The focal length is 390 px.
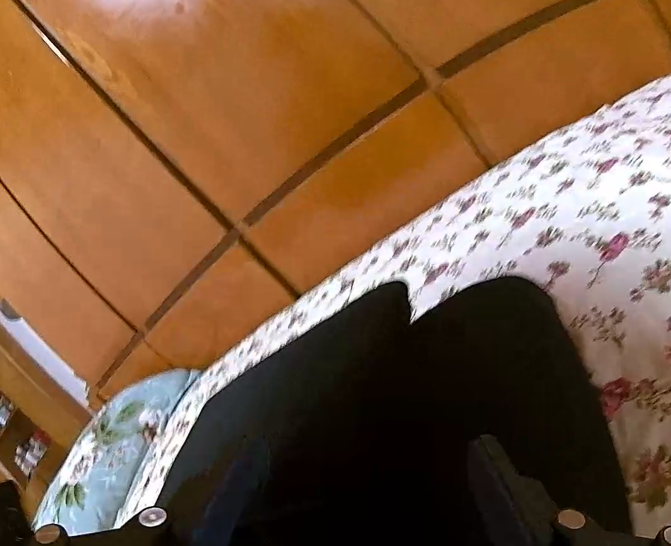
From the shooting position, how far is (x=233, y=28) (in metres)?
0.457

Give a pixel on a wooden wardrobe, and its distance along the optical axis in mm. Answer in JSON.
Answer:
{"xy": [238, 86], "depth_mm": 501}

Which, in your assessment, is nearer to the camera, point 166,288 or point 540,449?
point 540,449

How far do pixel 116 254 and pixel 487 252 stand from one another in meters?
0.671

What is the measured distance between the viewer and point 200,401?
0.588m

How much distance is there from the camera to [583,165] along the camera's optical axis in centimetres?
30.6

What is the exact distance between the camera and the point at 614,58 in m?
0.373

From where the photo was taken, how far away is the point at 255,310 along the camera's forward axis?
0.691 m

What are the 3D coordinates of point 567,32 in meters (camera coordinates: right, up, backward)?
(0.298, 0.343, -0.377)

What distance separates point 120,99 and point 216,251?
32.5 cm

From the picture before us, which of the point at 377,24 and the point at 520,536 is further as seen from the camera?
the point at 377,24

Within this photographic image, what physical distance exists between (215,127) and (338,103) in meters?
0.187

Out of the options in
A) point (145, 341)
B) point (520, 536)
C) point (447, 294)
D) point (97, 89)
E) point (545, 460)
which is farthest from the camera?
point (145, 341)

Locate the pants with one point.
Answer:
[427,439]

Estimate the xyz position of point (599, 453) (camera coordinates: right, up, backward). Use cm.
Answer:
(9.7, -6.3, -10.5)

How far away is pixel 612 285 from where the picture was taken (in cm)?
18.8

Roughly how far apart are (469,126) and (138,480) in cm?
74.3

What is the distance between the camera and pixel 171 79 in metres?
0.503

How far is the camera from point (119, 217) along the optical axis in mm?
637

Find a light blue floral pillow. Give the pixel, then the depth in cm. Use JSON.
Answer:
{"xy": [125, 432], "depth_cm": 61.8}
